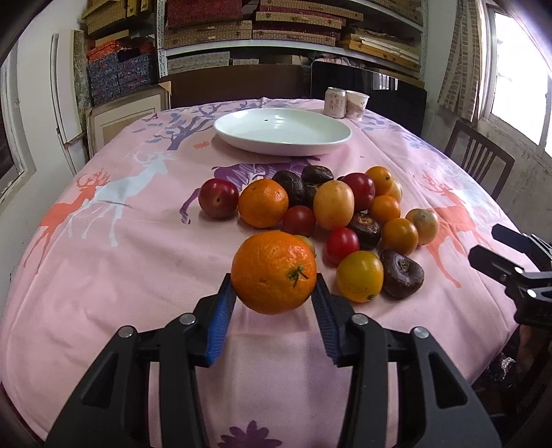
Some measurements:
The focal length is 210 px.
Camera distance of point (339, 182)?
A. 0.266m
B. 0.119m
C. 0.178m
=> C. 0.178m
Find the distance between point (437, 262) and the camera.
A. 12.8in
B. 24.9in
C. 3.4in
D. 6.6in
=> D. 6.6in
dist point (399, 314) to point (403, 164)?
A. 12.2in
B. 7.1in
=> A. 12.2in
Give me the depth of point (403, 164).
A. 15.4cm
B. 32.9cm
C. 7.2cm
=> B. 32.9cm
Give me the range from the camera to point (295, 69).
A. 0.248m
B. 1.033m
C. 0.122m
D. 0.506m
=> B. 1.033m
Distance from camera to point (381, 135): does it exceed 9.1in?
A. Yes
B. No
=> A. Yes
